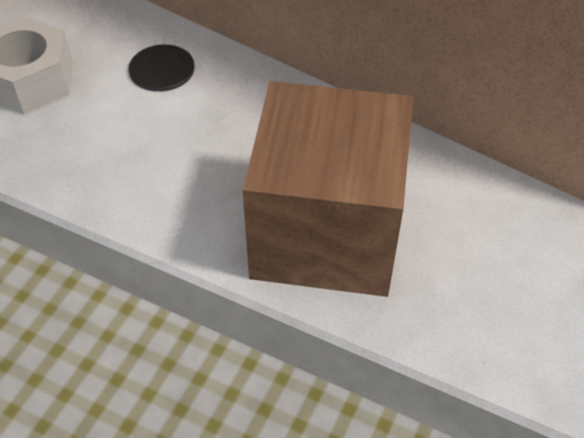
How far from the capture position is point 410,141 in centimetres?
30.1

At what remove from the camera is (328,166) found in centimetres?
23.4

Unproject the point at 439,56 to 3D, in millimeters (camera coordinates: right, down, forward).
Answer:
(50, -55, 277)

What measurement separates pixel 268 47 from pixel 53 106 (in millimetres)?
87

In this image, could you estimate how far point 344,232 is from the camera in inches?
9.31

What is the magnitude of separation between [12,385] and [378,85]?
1124 mm

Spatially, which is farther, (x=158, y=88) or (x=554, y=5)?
(x=158, y=88)

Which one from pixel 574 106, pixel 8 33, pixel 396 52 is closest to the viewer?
pixel 574 106

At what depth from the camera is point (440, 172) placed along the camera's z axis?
0.292m

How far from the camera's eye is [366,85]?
30.8 centimetres

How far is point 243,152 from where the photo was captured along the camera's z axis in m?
0.298

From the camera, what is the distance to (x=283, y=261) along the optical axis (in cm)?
25.3

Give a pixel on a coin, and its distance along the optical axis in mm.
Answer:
(161,68), 322 mm

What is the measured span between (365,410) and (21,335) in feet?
1.863

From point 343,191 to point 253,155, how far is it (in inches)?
1.13

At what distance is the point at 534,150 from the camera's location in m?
0.281

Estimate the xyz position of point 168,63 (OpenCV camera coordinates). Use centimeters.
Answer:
(-4.9, -6.1, 32.4)

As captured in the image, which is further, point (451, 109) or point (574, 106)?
point (451, 109)
